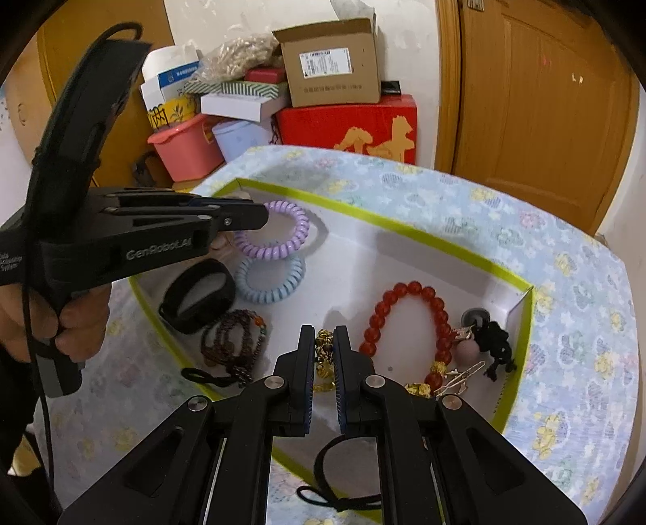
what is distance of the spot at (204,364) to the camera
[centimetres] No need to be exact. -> about 15 cm
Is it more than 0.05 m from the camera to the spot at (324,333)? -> yes
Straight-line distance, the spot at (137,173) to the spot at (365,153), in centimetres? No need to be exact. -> about 74 cm
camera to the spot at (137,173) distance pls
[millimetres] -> about 610 mm
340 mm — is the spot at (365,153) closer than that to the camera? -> no
